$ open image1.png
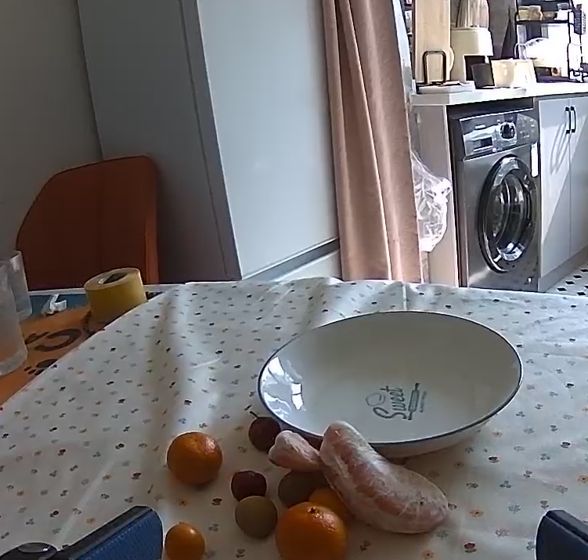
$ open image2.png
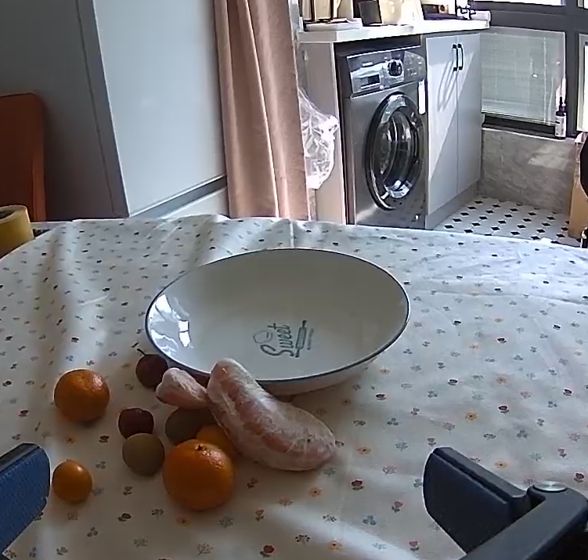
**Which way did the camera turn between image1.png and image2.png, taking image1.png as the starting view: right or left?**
right

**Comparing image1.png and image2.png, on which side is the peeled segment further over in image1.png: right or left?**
right

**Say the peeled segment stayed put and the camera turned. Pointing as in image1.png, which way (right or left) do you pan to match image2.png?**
right

